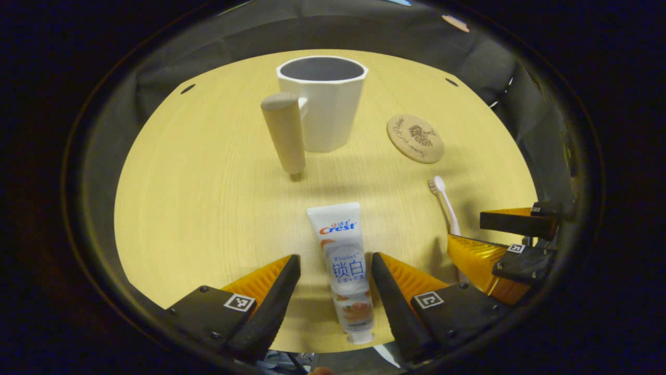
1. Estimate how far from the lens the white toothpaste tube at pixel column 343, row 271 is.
around 0.137 meters
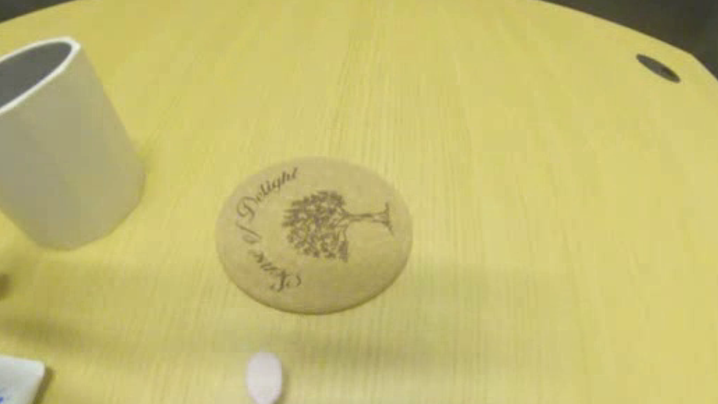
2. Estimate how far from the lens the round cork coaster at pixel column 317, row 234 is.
around 0.230 meters
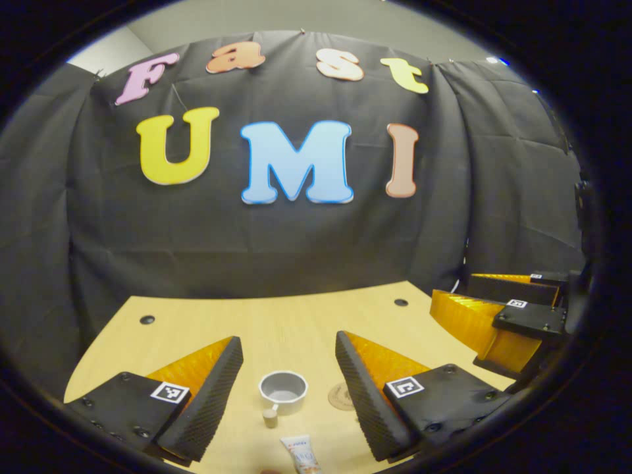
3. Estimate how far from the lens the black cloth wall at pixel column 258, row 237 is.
around 0.711 meters
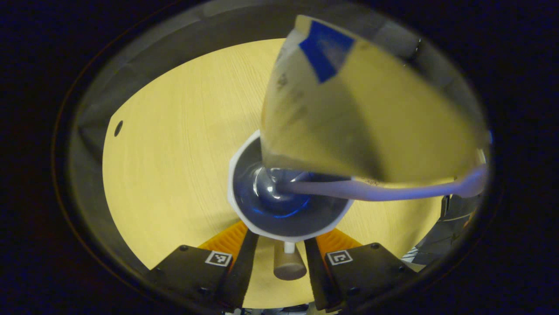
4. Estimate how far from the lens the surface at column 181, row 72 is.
around 0.273 meters
